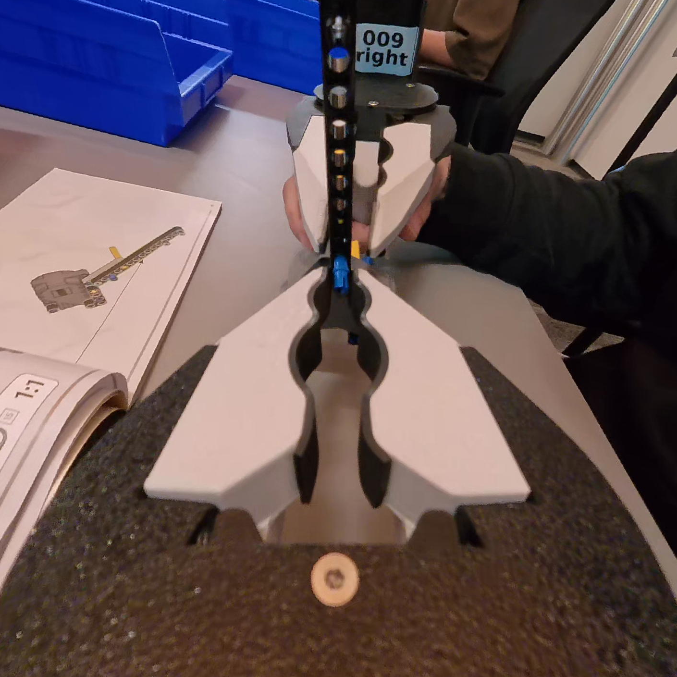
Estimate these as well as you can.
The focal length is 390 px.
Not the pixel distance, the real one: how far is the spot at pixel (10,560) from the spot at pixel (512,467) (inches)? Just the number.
5.8

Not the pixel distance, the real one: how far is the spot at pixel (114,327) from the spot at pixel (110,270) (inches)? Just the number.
1.9

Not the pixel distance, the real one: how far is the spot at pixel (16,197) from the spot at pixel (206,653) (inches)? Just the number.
12.8

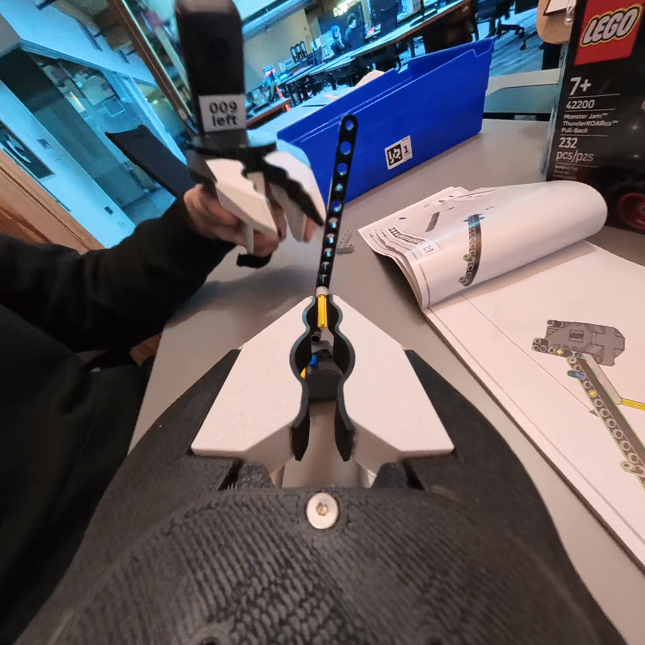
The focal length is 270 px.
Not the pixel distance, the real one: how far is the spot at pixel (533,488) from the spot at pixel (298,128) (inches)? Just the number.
24.2

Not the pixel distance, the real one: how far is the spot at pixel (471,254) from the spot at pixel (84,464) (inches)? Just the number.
14.3

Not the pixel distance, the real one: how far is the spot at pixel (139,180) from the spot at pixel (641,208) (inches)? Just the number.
237.9

